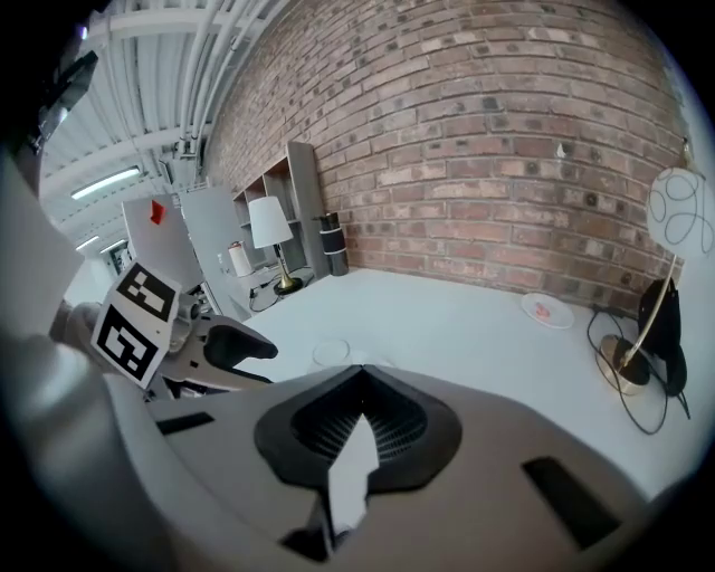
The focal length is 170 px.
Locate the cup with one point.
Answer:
(333,354)

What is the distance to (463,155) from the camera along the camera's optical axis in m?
0.346

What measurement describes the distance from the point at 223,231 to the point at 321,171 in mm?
1235

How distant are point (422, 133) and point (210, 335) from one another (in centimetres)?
64.2

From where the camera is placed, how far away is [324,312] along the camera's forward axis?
0.480 metres

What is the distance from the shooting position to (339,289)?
1.948ft

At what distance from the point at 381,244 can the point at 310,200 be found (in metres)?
0.357

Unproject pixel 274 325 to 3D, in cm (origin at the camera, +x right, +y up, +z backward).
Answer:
(-25.3, -11.9, -45.1)

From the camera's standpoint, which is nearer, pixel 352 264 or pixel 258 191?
pixel 352 264

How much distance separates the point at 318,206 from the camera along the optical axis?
700mm

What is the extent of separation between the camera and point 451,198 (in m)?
0.418

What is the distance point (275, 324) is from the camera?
453 millimetres

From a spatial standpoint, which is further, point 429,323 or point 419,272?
point 419,272

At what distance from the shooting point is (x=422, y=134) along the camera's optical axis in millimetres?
375

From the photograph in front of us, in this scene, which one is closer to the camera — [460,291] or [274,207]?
[460,291]

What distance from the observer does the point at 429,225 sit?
1.622 feet

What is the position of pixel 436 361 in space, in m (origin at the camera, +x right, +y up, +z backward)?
(0.137, -0.141, -0.281)

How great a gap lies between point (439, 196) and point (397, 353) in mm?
442
